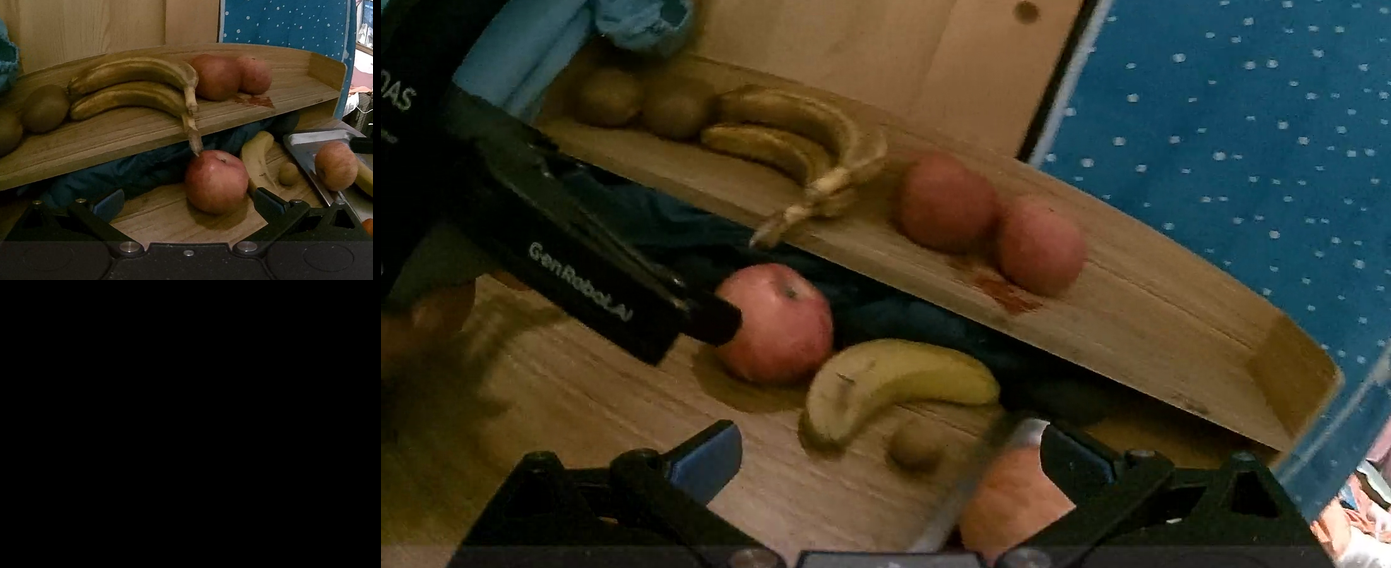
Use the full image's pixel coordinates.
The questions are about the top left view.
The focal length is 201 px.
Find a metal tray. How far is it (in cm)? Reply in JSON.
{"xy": [318, 138], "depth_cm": 31.1}
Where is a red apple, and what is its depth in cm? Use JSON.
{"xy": [216, 181], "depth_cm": 17.4}
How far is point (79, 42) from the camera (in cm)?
21.3
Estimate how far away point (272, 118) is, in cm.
30.7
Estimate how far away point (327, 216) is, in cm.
7.1
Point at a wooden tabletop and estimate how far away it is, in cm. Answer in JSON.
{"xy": [176, 220], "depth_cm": 19.2}
